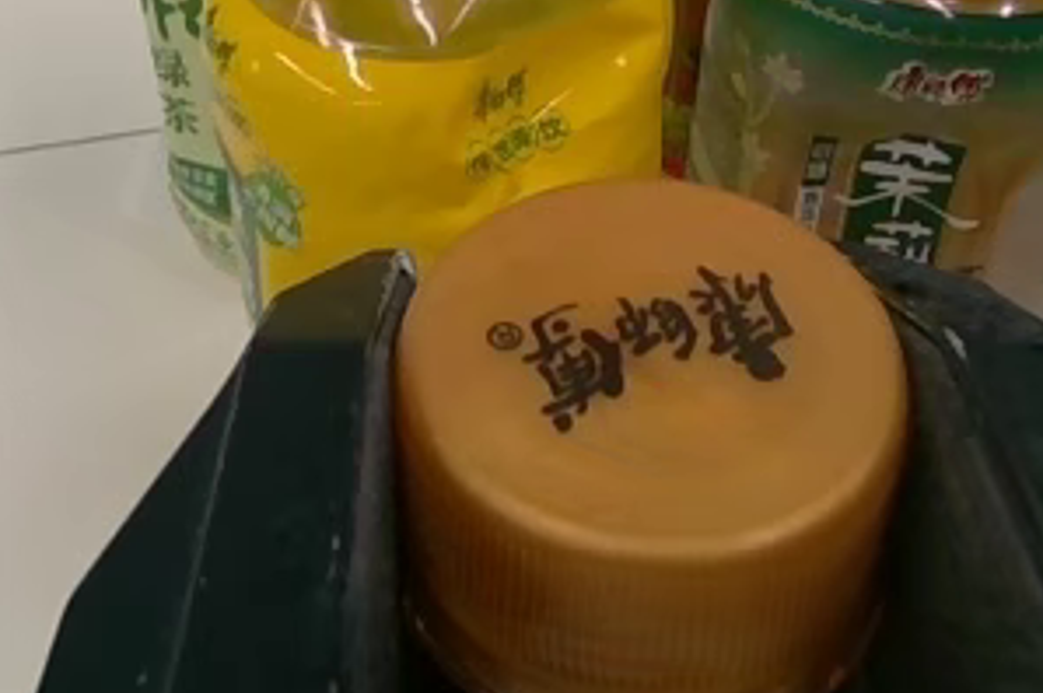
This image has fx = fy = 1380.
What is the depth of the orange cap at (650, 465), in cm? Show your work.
Actual size ≈ 2.6 cm
Opposite edges: (400, 465), (897, 465)
Apparent size = 897 − 400 = 497 px
Depth = focal length × actual size ÷ apparent size = 1380 × 2.6 ÷ 497 = 7.2 cm
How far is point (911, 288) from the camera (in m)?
0.083
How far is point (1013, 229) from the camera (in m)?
0.188
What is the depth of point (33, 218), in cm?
28.6
